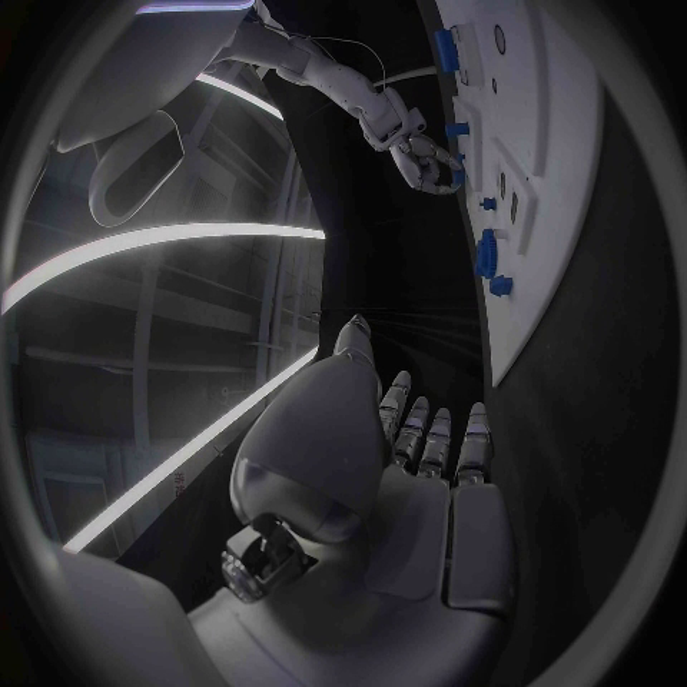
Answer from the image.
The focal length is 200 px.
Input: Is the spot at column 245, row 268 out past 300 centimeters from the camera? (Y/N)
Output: N.
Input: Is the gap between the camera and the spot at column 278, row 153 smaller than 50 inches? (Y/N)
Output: N.
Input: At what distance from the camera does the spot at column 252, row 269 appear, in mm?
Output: 2302 millimeters, roughly.
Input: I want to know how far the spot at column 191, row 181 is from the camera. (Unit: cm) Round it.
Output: Around 148 centimeters.
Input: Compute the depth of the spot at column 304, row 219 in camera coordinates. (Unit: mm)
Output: The depth is 2986 millimeters.
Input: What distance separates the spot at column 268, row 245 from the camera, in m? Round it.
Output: 2.49 meters.
